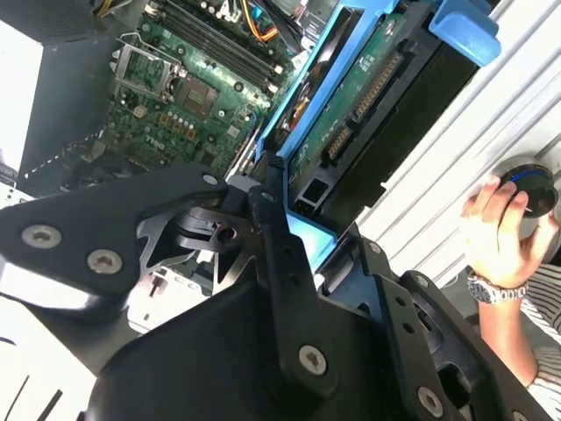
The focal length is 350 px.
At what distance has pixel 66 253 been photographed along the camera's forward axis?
65mm

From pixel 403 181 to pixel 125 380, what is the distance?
1.492 feet

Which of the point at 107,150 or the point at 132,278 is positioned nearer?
the point at 132,278

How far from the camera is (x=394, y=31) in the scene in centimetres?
11.0

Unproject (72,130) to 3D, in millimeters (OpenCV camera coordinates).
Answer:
(-230, -87, 383)

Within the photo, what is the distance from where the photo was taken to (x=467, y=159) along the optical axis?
0.438 m

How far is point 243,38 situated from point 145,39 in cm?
11.2

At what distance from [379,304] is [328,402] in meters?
0.035

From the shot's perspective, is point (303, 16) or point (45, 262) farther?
point (303, 16)

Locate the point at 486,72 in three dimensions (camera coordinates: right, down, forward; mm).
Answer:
(232, -153, 384)

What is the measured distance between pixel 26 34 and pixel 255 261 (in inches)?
11.57

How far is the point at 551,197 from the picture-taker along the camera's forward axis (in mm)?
404

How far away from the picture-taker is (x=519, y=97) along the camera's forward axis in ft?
1.293

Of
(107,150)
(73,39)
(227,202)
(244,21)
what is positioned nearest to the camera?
(227,202)

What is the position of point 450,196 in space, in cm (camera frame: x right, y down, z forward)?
(23.2, -1.7, 46.7)

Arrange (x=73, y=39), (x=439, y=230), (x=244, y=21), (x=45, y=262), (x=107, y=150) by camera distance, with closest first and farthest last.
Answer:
1. (x=45, y=262)
2. (x=73, y=39)
3. (x=244, y=21)
4. (x=107, y=150)
5. (x=439, y=230)

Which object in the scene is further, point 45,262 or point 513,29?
point 513,29

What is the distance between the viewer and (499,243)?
0.419m

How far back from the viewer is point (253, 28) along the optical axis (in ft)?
1.097

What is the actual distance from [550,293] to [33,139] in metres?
0.876

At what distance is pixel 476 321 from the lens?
2.104ft

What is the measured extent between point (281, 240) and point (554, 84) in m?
0.448

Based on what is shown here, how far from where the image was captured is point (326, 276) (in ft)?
0.438
